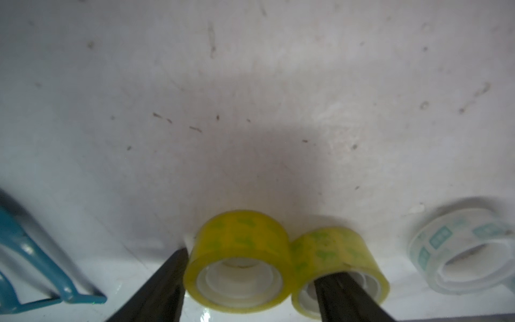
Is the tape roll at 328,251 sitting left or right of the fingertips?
Right.

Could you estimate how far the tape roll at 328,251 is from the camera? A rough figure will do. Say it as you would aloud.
Eight centimetres.

